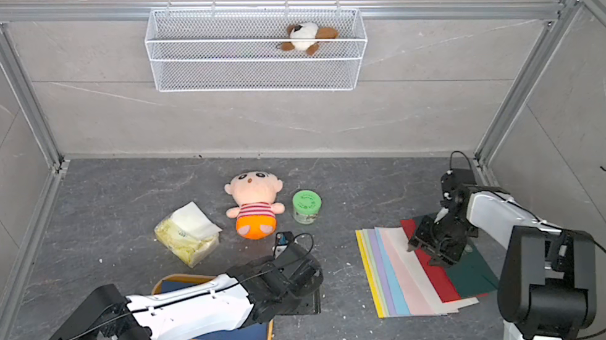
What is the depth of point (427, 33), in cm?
99.3
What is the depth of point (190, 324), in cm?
53.4
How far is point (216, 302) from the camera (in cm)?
57.7
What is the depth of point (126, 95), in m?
1.11
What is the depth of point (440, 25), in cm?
97.5
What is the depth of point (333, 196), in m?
1.14
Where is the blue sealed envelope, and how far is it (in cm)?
(255, 334), 87.2 cm
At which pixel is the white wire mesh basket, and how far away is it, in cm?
(287, 49), 90.2 cm
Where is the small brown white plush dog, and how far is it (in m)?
(297, 31), 0.893 m
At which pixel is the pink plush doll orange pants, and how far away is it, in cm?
(255, 190), 105.0 cm
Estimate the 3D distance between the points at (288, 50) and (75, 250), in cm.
65.2
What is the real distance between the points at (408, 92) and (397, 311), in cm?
53.6
